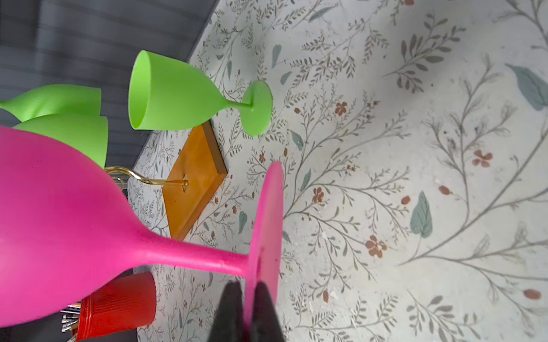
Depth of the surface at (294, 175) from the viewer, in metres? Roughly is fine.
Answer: Approximately 0.37 m
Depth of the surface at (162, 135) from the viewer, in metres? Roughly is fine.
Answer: Approximately 0.71 m
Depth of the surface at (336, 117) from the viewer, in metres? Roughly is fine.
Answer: Approximately 0.32 m
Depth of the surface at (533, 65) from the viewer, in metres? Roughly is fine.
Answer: Approximately 0.20 m
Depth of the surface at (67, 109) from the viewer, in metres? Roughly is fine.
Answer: Approximately 0.39 m
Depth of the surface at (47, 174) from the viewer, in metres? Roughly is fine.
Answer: Approximately 0.11 m
